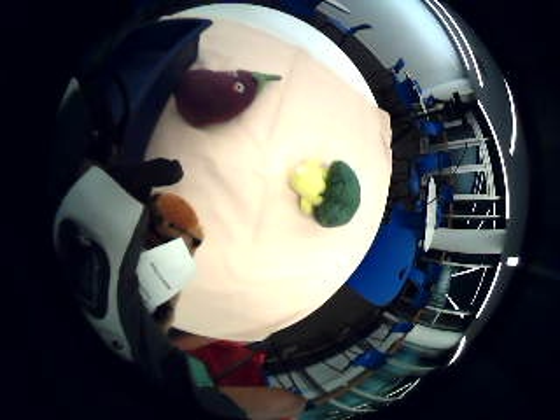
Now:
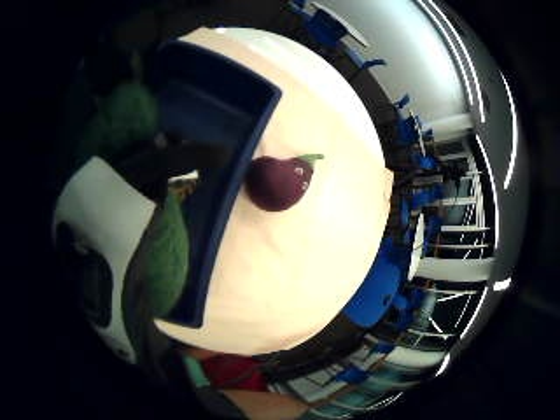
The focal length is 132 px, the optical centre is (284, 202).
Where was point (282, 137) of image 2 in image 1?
[226, 66]
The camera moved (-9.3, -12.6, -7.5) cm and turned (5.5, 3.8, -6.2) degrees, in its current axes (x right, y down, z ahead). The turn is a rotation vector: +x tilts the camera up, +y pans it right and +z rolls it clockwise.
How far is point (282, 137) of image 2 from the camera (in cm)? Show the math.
In image 1: (226, 66)
Lens distortion: too large to triangulate
Estimated depth ≈ 25.7 cm
